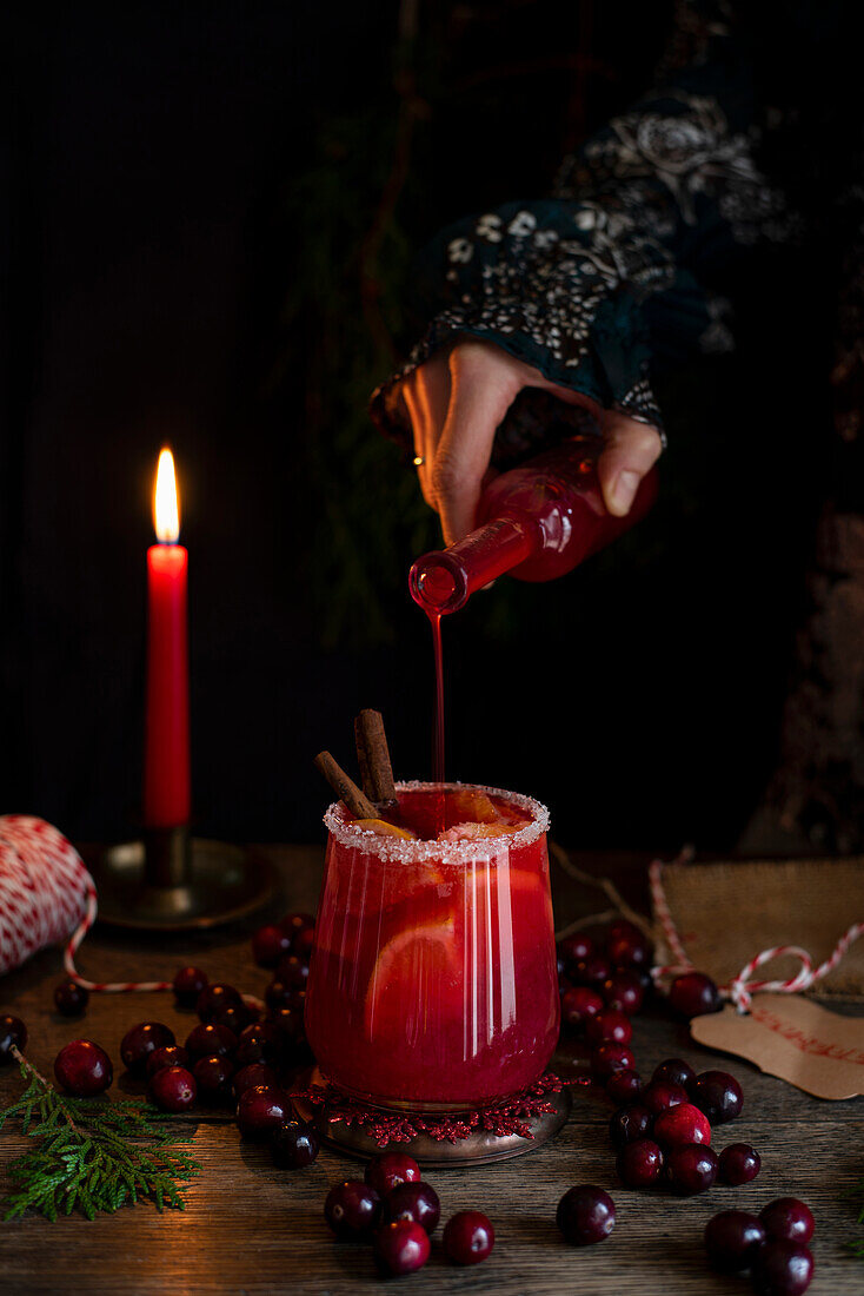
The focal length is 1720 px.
To grasp the sugar-rimmed glass at (436, 959), what opening width is needed? Answer in a sentence.
=> Side to side, the width of the sugar-rimmed glass at (436, 959) is about 8.8cm.
To grasp the red candle, what opening width is needed? Answer in a sentence.
=> Side to side, the width of the red candle is about 2.1cm.
what is distance of the sugar-rimmed glass at (436, 959) to the camera
Answer in a sentence.
=> The picture puts the sugar-rimmed glass at (436, 959) at a depth of 62.5cm.
Find the depth of the brass candle holder. Answer in a sentence.
=> The brass candle holder sits 85.8cm from the camera.
What's the physical length of the metal coaster at (442, 1149)? Answer in a sentence.
=> Measured along its longest side, the metal coaster at (442, 1149) is about 8.7cm.
